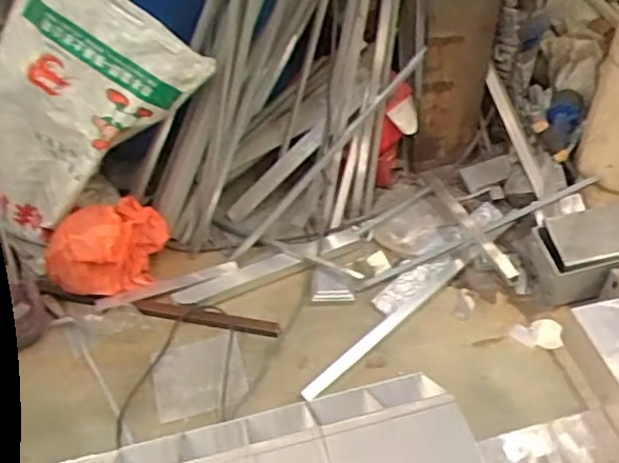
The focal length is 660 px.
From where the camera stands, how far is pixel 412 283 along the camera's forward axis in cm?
152.6

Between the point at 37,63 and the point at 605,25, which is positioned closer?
the point at 37,63

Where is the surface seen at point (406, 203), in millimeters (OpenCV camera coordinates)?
(251, -72, 1693)

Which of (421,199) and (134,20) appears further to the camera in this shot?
(421,199)

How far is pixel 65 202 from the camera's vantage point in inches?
58.79

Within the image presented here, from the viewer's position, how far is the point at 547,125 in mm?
1608

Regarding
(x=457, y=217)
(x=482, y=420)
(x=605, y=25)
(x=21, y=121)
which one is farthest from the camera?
(x=605, y=25)

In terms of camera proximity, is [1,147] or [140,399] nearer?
[140,399]

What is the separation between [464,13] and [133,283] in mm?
970

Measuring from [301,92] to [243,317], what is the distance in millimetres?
622

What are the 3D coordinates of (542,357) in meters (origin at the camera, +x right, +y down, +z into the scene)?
(0.500, 0.270, 1.411)

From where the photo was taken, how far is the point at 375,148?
1670 millimetres

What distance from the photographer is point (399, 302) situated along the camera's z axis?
1.504 m

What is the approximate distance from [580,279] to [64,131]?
120.0 cm

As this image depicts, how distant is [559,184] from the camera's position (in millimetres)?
1631

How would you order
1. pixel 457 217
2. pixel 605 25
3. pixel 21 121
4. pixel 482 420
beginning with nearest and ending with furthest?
pixel 482 420 < pixel 21 121 < pixel 457 217 < pixel 605 25

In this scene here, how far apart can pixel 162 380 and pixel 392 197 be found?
0.741 metres

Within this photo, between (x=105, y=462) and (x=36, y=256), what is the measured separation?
4.103 feet

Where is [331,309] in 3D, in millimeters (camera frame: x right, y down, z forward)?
(49, 178, 1489)

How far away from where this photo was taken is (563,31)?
199.6cm

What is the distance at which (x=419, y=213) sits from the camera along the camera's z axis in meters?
1.664

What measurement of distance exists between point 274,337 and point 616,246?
2.519 ft

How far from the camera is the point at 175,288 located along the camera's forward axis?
5.009ft
